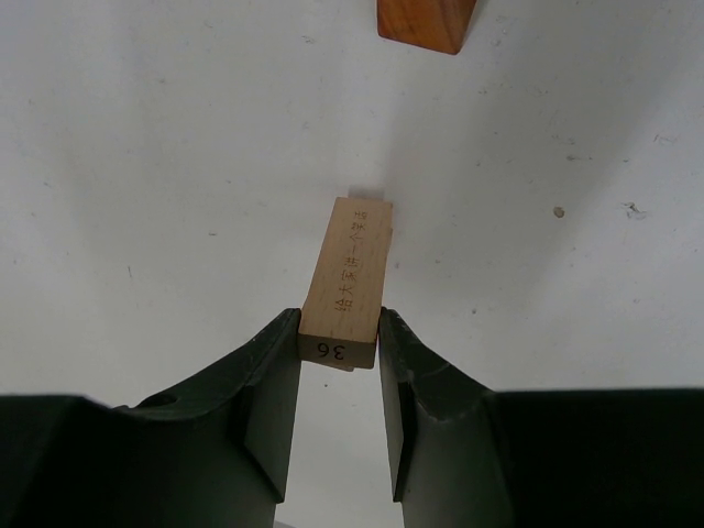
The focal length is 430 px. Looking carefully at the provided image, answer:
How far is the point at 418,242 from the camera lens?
20.6cm

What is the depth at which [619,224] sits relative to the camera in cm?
17.5

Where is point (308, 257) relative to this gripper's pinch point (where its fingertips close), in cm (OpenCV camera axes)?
(-1.9, -2.3, 8.1)

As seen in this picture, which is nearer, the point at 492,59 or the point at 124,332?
the point at 492,59

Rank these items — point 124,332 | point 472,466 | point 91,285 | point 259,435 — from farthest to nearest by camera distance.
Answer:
point 124,332, point 91,285, point 259,435, point 472,466

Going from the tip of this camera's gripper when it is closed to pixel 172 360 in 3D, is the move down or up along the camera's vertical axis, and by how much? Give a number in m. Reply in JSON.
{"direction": "down", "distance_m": 0.055}

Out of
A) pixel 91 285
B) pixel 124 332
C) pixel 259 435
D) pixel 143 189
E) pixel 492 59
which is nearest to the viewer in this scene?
pixel 259 435

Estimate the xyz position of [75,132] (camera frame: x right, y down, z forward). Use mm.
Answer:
(-140, -69, 213)

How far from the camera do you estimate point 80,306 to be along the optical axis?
321 mm

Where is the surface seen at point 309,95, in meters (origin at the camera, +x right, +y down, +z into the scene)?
(-0.018, -0.070, 0.172)

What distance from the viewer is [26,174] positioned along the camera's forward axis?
24.1 cm

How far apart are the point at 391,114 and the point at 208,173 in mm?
96

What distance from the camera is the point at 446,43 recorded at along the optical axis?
14.4 cm

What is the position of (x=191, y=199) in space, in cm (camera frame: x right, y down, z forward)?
(-8.5, -3.7, 22.3)

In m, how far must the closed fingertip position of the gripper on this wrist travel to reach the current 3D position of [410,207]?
0.071

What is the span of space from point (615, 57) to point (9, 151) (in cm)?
28.9

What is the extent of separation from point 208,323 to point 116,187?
10.8 cm

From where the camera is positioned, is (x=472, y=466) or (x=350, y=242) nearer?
(x=472, y=466)

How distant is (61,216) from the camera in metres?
0.258

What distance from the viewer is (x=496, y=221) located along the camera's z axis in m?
0.189

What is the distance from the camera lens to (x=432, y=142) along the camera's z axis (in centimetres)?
17.2

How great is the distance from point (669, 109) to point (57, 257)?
0.342 meters

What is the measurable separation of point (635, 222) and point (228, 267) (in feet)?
0.672

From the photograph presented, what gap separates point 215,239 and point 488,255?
0.146m

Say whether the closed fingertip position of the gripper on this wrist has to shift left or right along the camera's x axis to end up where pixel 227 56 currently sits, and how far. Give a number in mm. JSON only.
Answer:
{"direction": "left", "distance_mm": 45}

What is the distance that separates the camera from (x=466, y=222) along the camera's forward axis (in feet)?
0.631

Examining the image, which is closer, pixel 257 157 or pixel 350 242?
pixel 350 242
